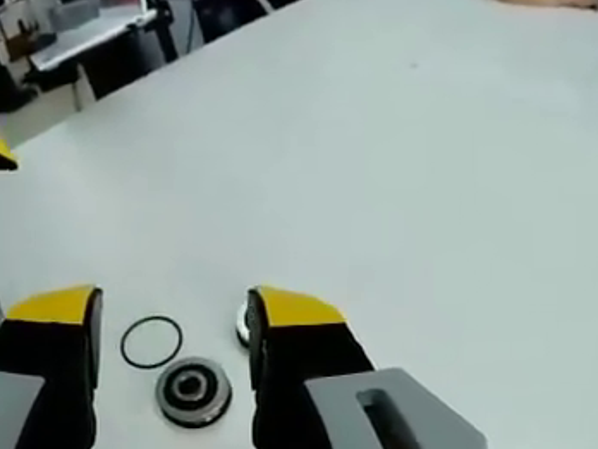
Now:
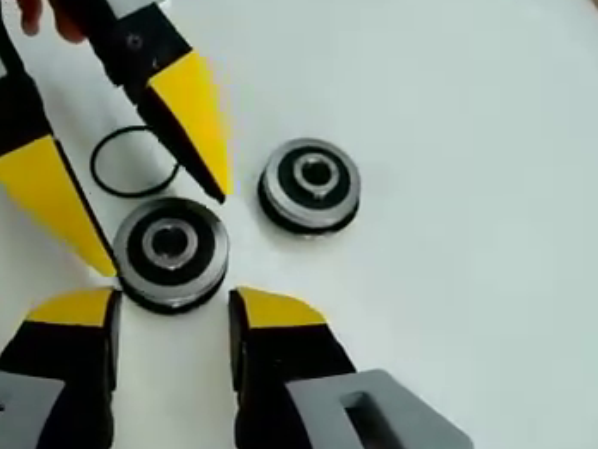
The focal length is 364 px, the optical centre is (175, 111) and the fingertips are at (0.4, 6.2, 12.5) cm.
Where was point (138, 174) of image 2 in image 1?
[158, 349]
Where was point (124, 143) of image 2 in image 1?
[145, 329]
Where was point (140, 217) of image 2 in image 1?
[168, 376]
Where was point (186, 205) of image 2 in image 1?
[195, 362]
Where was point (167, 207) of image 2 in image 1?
[182, 365]
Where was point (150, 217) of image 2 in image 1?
[174, 374]
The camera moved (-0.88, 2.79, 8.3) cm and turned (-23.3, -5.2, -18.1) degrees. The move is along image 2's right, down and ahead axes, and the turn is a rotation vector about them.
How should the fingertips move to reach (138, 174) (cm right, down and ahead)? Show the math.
Match in image 1: (158, 349)
Lens distortion: too large to triangulate
Estimated depth ≈ 16.8 cm
Right of the camera = (x - centre x) · depth / focal length = (138 - 175) · 16.8 / 364 = -1.7 cm
Down from the camera = (y - centre y) · depth / focal length = (174 - 111) · 16.8 / 364 = 2.9 cm
Offset = (right, down, depth) - fingertips = (-1.7, 2.9, 16.8) - (0.4, 6.2, 12.5) = (-2.1, -3.3, 4.3) cm
Between the fingers? no
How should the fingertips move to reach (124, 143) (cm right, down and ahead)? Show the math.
Match in image 1: (145, 329)
Lens distortion: too large to triangulate
Estimated depth ≈ 18.2 cm
Right of the camera = (x - centre x) · depth / focal length = (124 - 175) · 18.2 / 364 = -2.5 cm
Down from the camera = (y - centre y) · depth / focal length = (143 - 111) · 18.2 / 364 = 1.6 cm
Offset = (right, down, depth) - fingertips = (-2.5, 1.6, 18.2) - (0.4, 6.2, 12.5) = (-2.9, -4.6, 5.7) cm
Between the fingers? no
